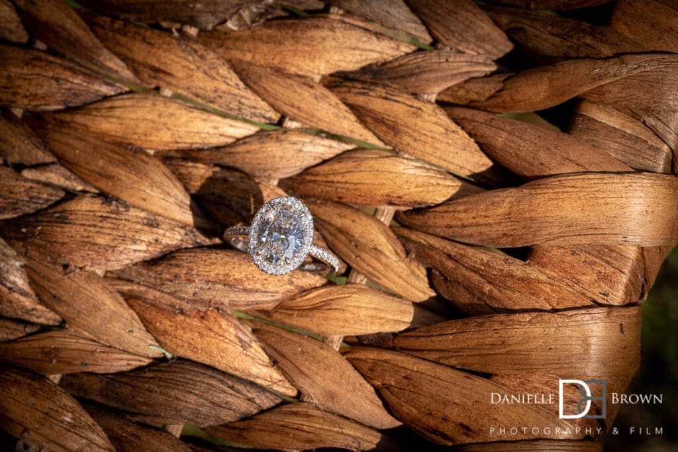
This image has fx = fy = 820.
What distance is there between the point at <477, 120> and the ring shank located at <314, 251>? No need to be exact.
0.03 m

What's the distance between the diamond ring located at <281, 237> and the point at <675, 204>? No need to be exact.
0.06 m

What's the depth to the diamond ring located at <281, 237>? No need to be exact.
0.13 m

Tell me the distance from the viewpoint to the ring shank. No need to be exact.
0.13 m

